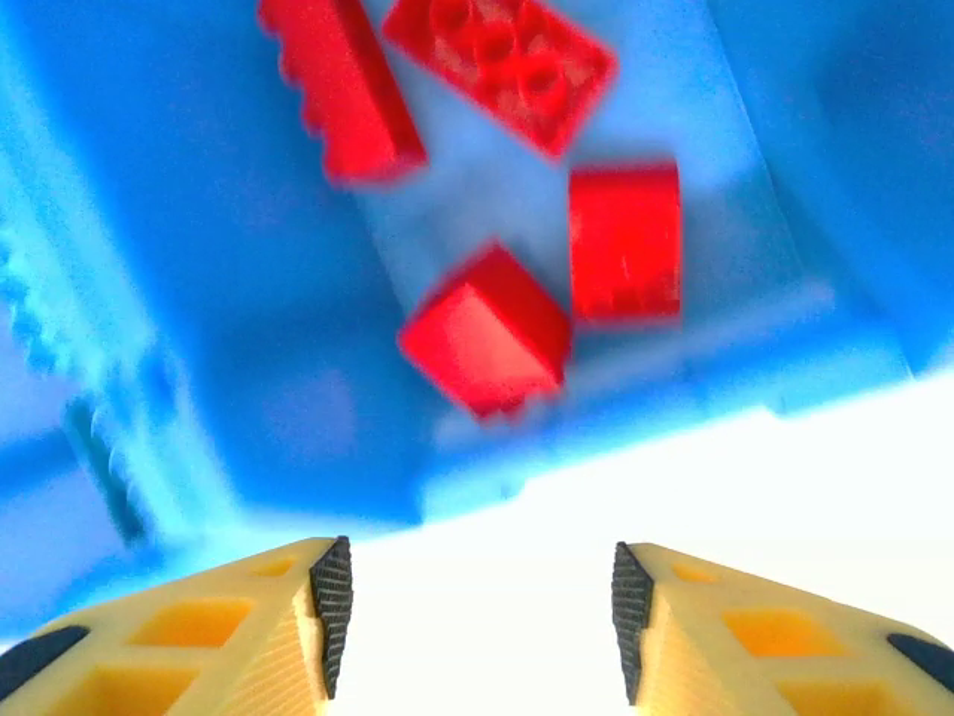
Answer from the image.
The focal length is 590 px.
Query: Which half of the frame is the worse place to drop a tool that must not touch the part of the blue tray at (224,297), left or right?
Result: left
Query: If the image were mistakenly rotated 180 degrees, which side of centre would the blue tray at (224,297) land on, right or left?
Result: right
